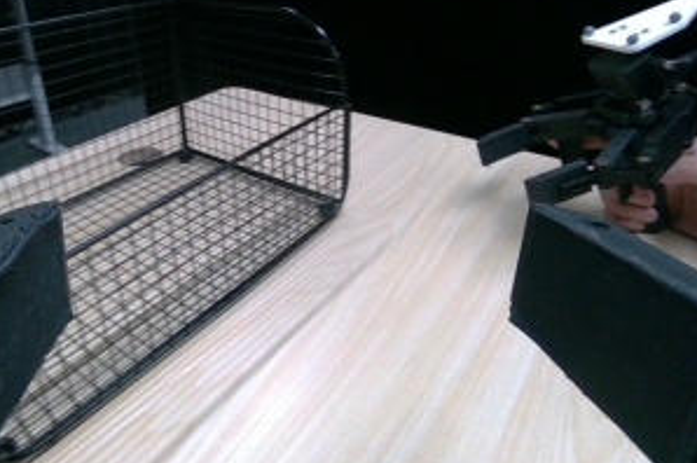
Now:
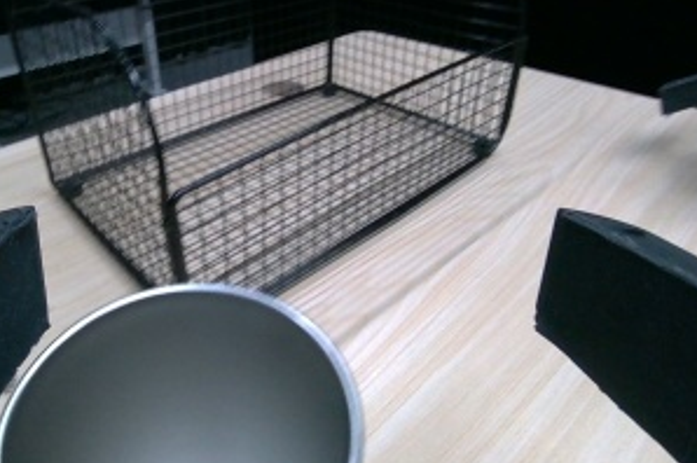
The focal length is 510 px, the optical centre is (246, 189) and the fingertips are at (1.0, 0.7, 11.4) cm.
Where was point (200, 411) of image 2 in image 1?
out of view
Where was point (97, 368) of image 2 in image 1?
out of view
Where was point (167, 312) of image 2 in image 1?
out of view
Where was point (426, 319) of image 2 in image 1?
[255, 417]
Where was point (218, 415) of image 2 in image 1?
out of view
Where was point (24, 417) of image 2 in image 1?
out of view
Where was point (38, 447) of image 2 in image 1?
out of view
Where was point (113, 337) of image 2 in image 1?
out of view
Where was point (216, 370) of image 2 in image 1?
out of view
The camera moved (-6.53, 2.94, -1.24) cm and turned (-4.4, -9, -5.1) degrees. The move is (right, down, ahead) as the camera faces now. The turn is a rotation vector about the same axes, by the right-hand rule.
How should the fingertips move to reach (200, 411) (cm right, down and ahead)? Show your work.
In image 1: out of view, so can't triangulate
Depth by eye ~ 16.3 cm
Right of the camera = (x - centre x) * depth / focal length = (200 - 246) * 16.3 / 510 = -1.5 cm
Down from the camera = (y - centre y) * depth / focal length = (411 - 189) * 16.3 / 510 = 7.1 cm
From the fingertips = (right, down, depth) - fingertips = (-1.5, 7.1, 16.3) - (1.0, 0.7, 11.4) = (-2.5, 6.4, 4.9) cm
Would the fingertips close on that exact spot? no
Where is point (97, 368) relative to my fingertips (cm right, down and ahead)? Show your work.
In image 1: out of view, so can't triangulate
Depth by eye ~ 15.4 cm
Right of the camera = (x - centre x) * depth / focal length = (97 - 246) * 15.4 / 510 = -4.5 cm
Down from the camera = (y - centre y) * depth / focal length = (368 - 189) * 15.4 / 510 = 5.4 cm
From the fingertips = (right, down, depth) - fingertips = (-4.5, 5.4, 15.4) - (1.0, 0.7, 11.4) = (-5.5, 4.7, 4.0) cm
Would the fingertips close on that exact spot? no
